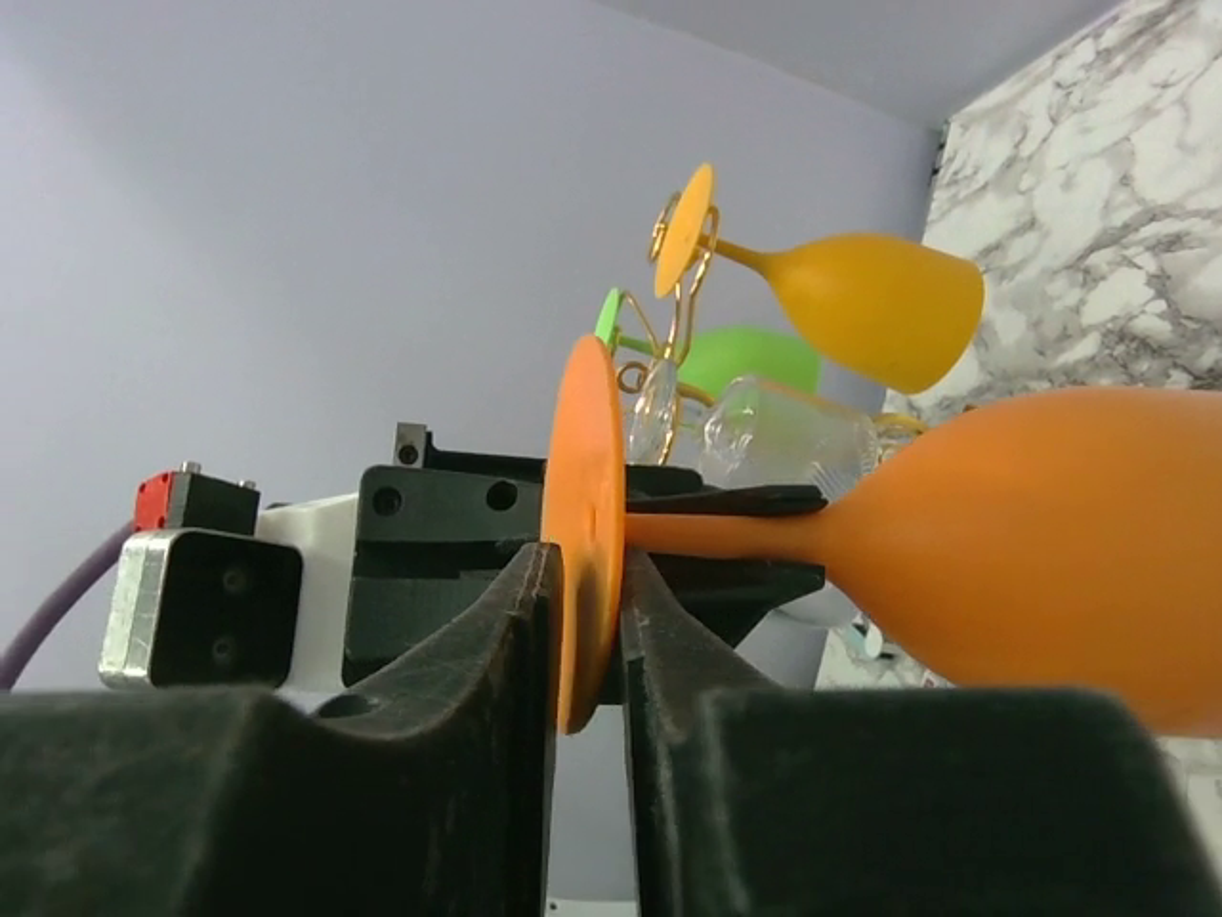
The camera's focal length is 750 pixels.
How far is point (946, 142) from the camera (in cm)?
81.8
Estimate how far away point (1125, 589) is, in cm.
13.9
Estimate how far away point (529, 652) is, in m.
0.09
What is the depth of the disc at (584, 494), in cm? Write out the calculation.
Physical size ≈ 7.6 cm
Edges: (574, 731), (591, 337)
Size in pixels = √((591 − 574)² + (731 − 337)²) = 394 px
Depth = focal length × physical size / size in pixels = 750 × 7.6 / 394 = 14.5 cm
